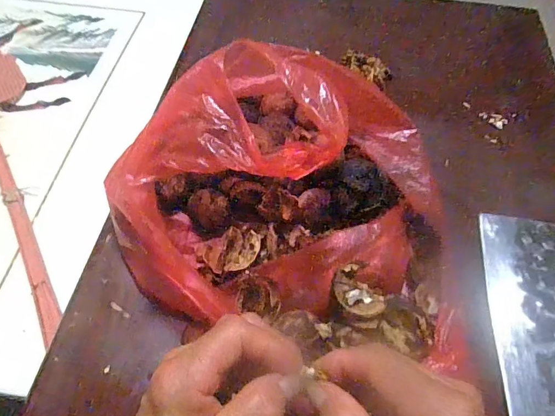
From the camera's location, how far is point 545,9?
151.8cm

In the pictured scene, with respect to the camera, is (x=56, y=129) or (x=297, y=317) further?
(x=56, y=129)

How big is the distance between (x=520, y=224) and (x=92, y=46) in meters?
0.571

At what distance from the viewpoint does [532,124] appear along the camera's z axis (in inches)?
16.57

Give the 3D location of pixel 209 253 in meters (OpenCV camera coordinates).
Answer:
(-0.055, 0.037, 0.313)

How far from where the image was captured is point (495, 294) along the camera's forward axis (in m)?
0.320

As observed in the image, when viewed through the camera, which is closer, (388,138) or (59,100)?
(388,138)

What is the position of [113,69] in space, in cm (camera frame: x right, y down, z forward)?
(-23.0, -19.5, 53.2)

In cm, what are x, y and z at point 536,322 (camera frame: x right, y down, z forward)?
(19.0, 8.5, 30.8)

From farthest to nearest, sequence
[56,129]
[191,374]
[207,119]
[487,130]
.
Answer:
[56,129], [487,130], [207,119], [191,374]

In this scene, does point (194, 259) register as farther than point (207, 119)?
Yes

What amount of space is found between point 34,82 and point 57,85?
0.029 metres

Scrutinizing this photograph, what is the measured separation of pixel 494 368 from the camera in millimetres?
291

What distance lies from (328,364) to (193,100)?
0.561 ft

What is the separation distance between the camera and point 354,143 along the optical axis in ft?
1.080

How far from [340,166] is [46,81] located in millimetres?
427

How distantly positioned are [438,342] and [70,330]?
0.862ft

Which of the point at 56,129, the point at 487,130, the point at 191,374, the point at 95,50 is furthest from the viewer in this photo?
the point at 95,50

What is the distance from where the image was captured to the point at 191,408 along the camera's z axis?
0.181 metres

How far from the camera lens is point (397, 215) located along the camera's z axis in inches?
12.27

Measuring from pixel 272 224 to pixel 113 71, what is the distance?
368 mm

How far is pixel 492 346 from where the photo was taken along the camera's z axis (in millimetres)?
298

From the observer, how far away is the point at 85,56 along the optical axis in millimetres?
538
